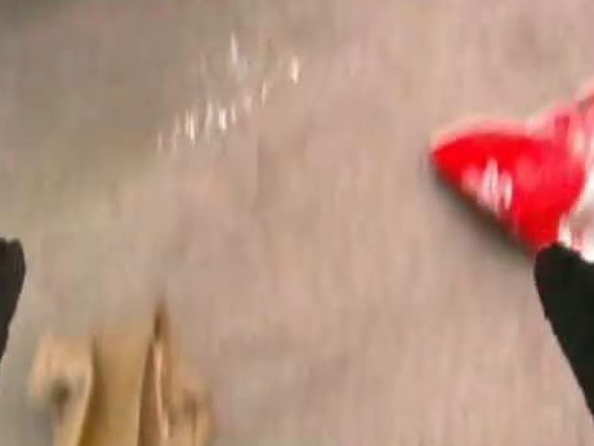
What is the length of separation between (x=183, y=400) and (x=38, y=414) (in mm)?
65

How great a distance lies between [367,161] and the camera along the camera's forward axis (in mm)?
341

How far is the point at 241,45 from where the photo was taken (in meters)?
0.363

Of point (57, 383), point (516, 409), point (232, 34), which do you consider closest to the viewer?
point (57, 383)

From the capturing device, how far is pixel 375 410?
280 millimetres

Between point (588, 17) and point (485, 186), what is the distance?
0.512 ft

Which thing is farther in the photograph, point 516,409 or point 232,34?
point 232,34

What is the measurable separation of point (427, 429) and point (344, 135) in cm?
12.6

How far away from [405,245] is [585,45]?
0.175 metres

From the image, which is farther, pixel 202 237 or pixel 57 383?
pixel 202 237

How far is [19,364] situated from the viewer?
0.260 meters

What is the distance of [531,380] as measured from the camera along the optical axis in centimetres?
30.0

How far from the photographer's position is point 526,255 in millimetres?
331

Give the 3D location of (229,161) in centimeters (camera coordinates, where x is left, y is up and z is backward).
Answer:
(3.6, 2.4, -32.6)

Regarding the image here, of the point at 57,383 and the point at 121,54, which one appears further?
the point at 121,54

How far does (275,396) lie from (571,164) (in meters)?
0.168

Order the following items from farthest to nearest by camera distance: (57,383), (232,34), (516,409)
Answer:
1. (232,34)
2. (516,409)
3. (57,383)

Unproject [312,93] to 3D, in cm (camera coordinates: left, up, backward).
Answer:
(-0.7, 5.4, -35.6)

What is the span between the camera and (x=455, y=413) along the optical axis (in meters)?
0.286

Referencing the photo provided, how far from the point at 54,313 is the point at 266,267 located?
10.0cm

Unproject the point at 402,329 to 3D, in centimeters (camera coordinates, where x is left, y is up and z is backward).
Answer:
(-4.9, -3.8, -30.0)

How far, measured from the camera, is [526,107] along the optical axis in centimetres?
37.7

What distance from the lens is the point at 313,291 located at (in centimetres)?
30.1
